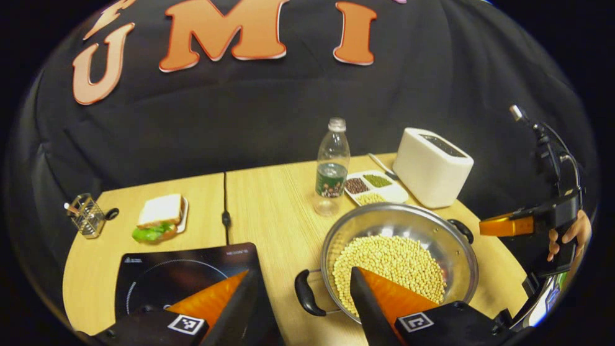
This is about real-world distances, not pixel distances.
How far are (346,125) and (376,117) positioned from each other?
11.5 cm

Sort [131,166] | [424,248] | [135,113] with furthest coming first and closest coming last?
[131,166] → [135,113] → [424,248]

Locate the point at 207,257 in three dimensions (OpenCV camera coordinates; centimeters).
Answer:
(-15.4, 14.7, 25.3)

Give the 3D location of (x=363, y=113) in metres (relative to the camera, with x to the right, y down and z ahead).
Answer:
(0.187, -0.224, 0.618)

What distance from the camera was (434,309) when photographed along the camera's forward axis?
67 mm

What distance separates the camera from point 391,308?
0.079m

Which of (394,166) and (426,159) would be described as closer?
(426,159)

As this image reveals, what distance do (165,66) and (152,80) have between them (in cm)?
6.1

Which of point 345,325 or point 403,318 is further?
point 345,325

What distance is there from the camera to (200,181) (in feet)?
1.711

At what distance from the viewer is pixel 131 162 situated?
487mm

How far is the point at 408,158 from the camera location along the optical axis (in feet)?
1.619

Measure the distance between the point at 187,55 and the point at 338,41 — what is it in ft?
1.409

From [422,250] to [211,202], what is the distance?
485mm

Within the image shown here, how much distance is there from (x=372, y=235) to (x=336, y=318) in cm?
18.3

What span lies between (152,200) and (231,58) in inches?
18.63

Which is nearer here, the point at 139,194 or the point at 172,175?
the point at 139,194

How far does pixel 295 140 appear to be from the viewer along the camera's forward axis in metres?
0.634

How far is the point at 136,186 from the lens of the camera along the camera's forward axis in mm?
489

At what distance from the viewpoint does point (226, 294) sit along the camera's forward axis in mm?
97

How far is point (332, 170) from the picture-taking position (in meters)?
0.348

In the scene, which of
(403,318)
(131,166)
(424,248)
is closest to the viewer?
(403,318)

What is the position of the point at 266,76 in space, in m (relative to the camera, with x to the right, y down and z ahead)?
(-0.111, -0.312, 0.490)
